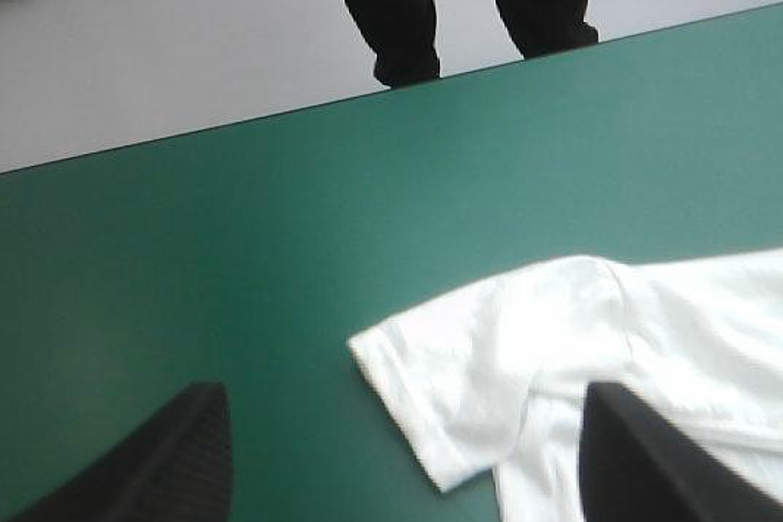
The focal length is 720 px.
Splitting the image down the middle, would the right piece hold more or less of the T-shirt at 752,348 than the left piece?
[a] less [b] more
b

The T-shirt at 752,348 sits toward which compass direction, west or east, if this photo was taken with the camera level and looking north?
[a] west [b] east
b

